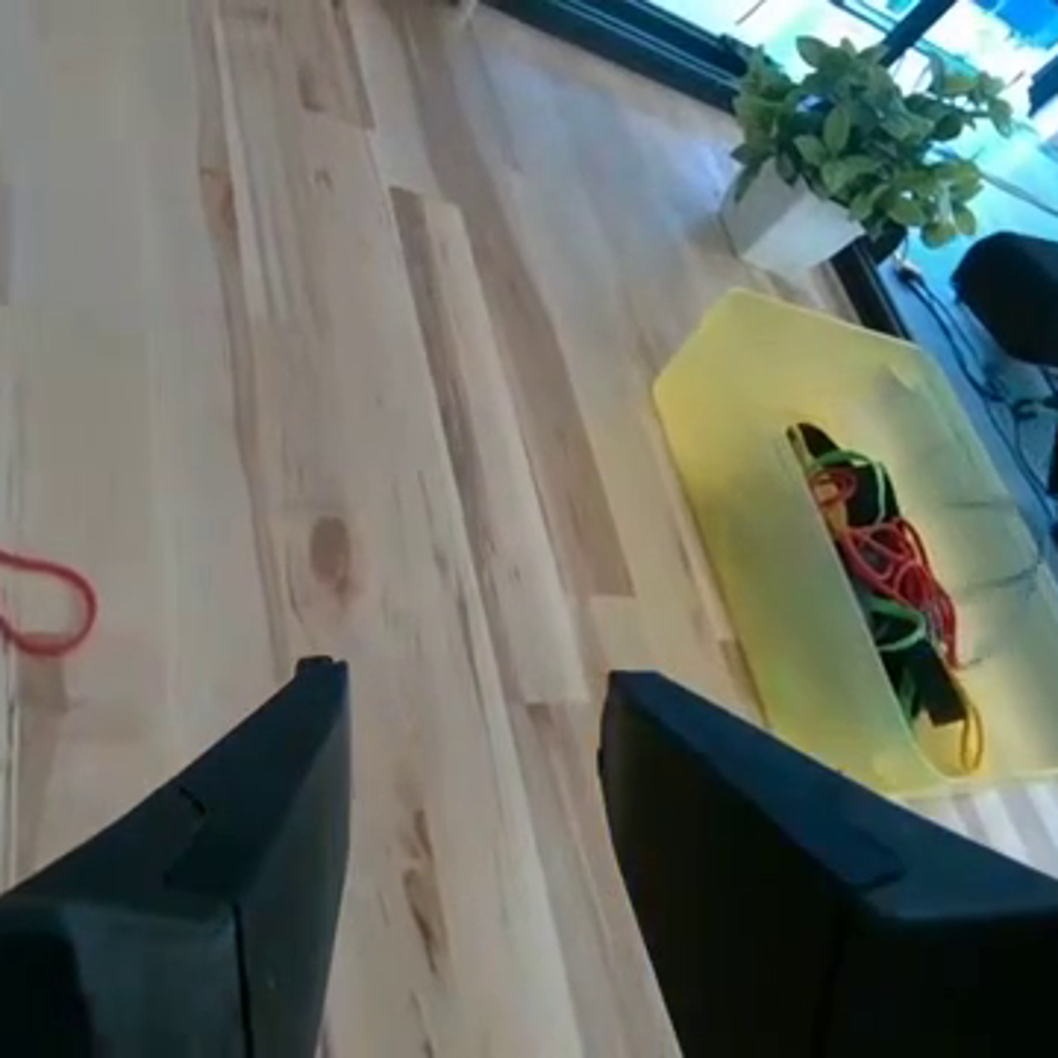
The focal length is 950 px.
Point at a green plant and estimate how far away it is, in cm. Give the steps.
Location: (844, 133)
Edges: (738, 95), (977, 167)
Size in the image = √((977 - 738)² + (167 - 95)²) = 250 px
Physical size ≈ 15.4 cm
Distance = focal length × physical size / size in the image = 950 × 15.4 / 250 = 58.5 cm
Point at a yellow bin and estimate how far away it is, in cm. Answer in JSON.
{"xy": [774, 368], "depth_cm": 53.0}
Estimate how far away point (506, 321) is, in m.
0.481
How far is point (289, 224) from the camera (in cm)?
43.4
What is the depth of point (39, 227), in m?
0.361
